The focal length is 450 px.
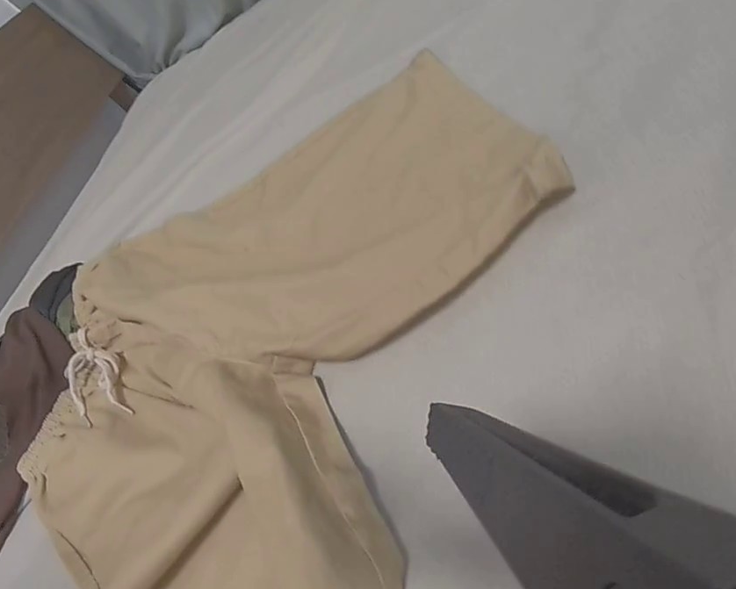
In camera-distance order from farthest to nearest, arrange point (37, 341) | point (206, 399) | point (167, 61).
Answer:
point (167, 61) > point (37, 341) > point (206, 399)

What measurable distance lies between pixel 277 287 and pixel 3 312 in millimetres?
788

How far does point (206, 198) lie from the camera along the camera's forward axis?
0.51 metres

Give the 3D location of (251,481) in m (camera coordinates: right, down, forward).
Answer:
(-0.054, 0.096, 0.226)

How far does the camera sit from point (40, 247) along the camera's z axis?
0.91 meters

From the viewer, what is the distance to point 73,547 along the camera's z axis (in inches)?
11.82

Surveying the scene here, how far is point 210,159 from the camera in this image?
0.57m

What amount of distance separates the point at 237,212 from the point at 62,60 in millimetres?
1089

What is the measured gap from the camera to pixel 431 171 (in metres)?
0.32

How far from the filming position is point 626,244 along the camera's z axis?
8.62 inches

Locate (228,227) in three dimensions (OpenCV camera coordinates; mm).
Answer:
(-137, -65, 441)

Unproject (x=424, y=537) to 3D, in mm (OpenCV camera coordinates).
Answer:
(30, 109, 207)

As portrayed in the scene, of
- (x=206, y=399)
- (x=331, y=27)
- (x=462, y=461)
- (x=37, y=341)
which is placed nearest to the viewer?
(x=462, y=461)

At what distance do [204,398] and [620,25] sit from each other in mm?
378

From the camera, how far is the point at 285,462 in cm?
22.7

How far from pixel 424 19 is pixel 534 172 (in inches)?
11.97

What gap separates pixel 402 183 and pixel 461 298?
4.44 inches

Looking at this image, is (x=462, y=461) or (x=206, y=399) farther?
(x=206, y=399)

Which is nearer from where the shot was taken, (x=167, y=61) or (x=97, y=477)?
(x=97, y=477)

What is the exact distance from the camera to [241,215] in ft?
1.46

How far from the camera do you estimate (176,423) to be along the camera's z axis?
32.8cm

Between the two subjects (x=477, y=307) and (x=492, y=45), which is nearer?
(x=477, y=307)

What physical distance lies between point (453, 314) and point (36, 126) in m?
1.20
